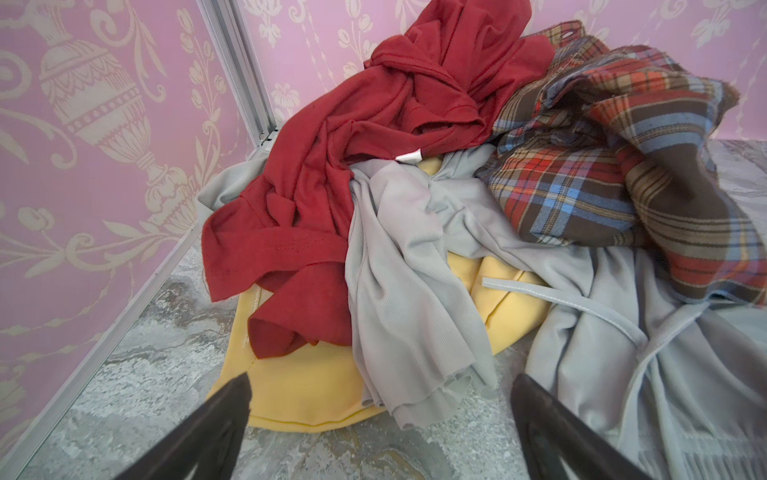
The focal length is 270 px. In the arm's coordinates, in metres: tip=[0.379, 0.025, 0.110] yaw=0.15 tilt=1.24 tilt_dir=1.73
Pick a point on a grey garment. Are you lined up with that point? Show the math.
Grey garment: at (653, 365)
Spot straight below the gripper: (382, 444)
Gap right in the image ≈ 0.163 m
Gap up in the image ≈ 0.030 m
Image right, in the arm's axes = (cos(yaw), sin(yaw)) = (cos(0.15), sin(0.15)) = (0.989, 0.149)
Image up, in the arm's axes = (-sin(yaw), cos(yaw)) = (-0.149, 0.989)
Move = gap right × image right + gap up × image up = 0.163 × (0.989, 0.149) + 0.030 × (-0.149, 0.989) = (0.157, 0.054) m
Target = tip + move = (0.379, 0.025) + (0.157, 0.054) = (0.536, 0.079) m
Distance to move = √(0.157² + 0.054²) = 0.166 m
Lined up (within 0.02 m)? 0.166 ≥ 0.02, so no
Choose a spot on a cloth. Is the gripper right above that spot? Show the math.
Cloth: at (597, 174)
Spot straight below the gripper: (382, 444)
Gap right in the image ≈ 0.171 m
Gap up in the image ≈ 0.147 m
Image right, in the arm's axes = (cos(yaw), sin(yaw)) = (cos(0.15), sin(0.15)) = (0.989, 0.149)
Image up, in the arm's axes = (-sin(yaw), cos(yaw)) = (-0.149, 0.989)
Move = gap right × image right + gap up × image up = 0.171 × (0.989, 0.149) + 0.147 × (-0.149, 0.989) = (0.147, 0.171) m
Target = tip + move = (0.379, 0.025) + (0.147, 0.171) = (0.526, 0.196) m
Distance to move = √(0.147² + 0.171²) = 0.225 m
Lined up (within 0.02 m)? 0.225 ≥ 0.02, so no
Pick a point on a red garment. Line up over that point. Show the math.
Red garment: at (440, 77)
Spot straight below the gripper: (382, 444)
Gap right in the image ≈ 0.063 m
Gap up in the image ≈ 0.262 m
Image right, in the arm's axes = (cos(yaw), sin(yaw)) = (cos(0.15), sin(0.15)) = (0.989, 0.149)
Image up, in the arm's axes = (-sin(yaw), cos(yaw)) = (-0.149, 0.989)
Move = gap right × image right + gap up × image up = 0.063 × (0.989, 0.149) + 0.262 × (-0.149, 0.989) = (0.023, 0.269) m
Target = tip + move = (0.379, 0.025) + (0.023, 0.269) = (0.402, 0.294) m
Distance to move = √(0.023² + 0.269²) = 0.270 m
Already lined up (within 0.02 m)? 0.270 ≥ 0.02, so no
